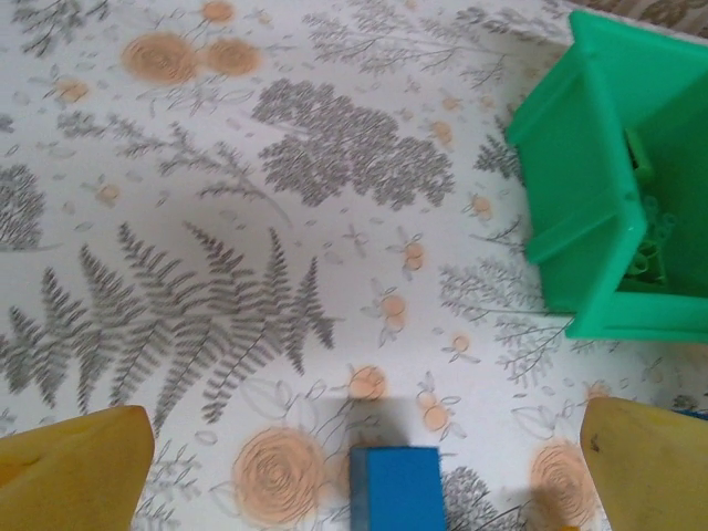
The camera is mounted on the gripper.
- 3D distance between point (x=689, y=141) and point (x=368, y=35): 22.9 cm.
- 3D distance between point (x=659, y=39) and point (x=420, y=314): 22.3 cm.
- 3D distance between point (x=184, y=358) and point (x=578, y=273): 20.5 cm.
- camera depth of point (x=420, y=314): 23.7 cm.
